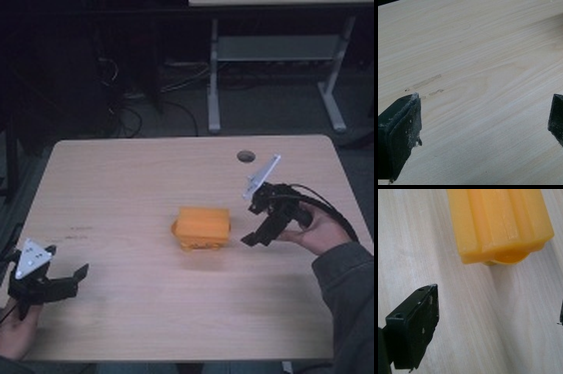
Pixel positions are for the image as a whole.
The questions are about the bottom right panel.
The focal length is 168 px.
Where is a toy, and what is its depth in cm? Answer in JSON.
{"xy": [499, 223], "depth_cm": 12.1}
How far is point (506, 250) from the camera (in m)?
0.125
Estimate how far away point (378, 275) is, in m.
0.202
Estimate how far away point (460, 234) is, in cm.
11.9
